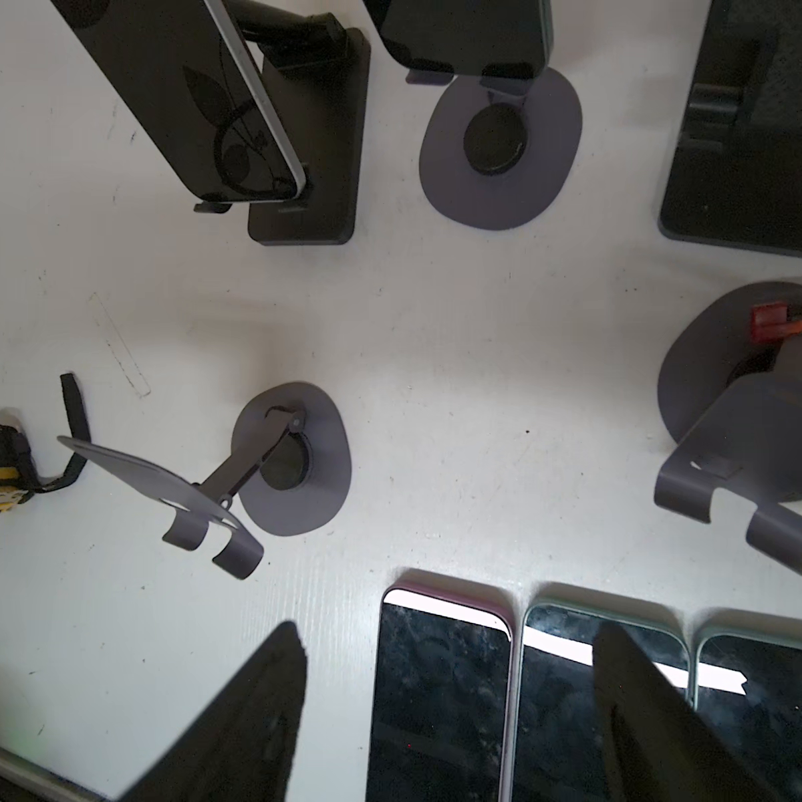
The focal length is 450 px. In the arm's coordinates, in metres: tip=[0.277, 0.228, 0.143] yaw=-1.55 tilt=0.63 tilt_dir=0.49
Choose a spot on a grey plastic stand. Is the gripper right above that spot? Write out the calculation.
Grey plastic stand: at (288, 424)
Where the gripper would land: (530, 522)
Gap right in the image: about -0.131 m
Gap up in the image: about 0.046 m
Image right, in the arm's axes = (cos(yaw), sin(yaw)) = (cos(-1.55), sin(-1.55)) = (0.021, -1.000)
Image up, in the arm's axes = (-sin(yaw), cos(yaw)) = (1.000, 0.021)
Move = gap right * image right + gap up * image up = -0.131 * (0.021, -1.000) + 0.046 * (1.000, 0.021) = (0.043, 0.132) m
New position = tip + move = (0.277, 0.228) + (0.043, 0.132) = (0.320, 0.360) m
Distance to move = sqrt(0.043^2 + 0.132^2) = 0.139 m
Lined up (within 0.02 m)? 0.139 >= 0.02, so no
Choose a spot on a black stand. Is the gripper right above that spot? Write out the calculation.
Black stand: at (787, 118)
Where the gripper would land: (530, 522)
Gap right in the image: about 0.096 m
Gap up in the image: about 0.140 m
Image right, in the arm's axes = (cos(yaw), sin(yaw)) = (cos(-1.55), sin(-1.55)) = (0.021, -1.000)
Image up, in the arm's axes = (-sin(yaw), cos(yaw)) = (1.000, 0.021)
Move = gap right * image right + gap up * image up = 0.096 * (0.021, -1.000) + 0.140 * (1.000, 0.021) = (0.142, -0.093) m
New position = tip + move = (0.277, 0.228) + (0.142, -0.093) = (0.419, 0.135) m
Distance to move = sqrt(0.142^2 + (-0.093)^2) = 0.170 m
Lined up (within 0.02 m)? 0.170 >= 0.02, so no
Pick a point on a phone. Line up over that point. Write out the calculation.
Phone: at (444, 649)
Where the gripper would land: (530, 522)
Gap right in the image: about -0.043 m
Gap up in the image: about -0.059 m
Image right, in the arm's axes = (cos(yaw), sin(yaw)) = (cos(-1.55), sin(-1.55)) = (0.021, -1.000)
Image up, in the arm's axes = (-sin(yaw), cos(yaw)) = (1.000, 0.021)
Move = gap right * image right + gap up * image up = -0.043 * (0.021, -1.000) + (-0.059) * (1.000, 0.021) = (-0.060, 0.042) m
New position = tip + move = (0.277, 0.228) + (-0.060, 0.042) = (0.217, 0.270) m
Distance to move = sqrt((-0.060)^2 + 0.042^2) = 0.073 m
Lined up already (within 0.02 m)? 0.073 >= 0.02, so no
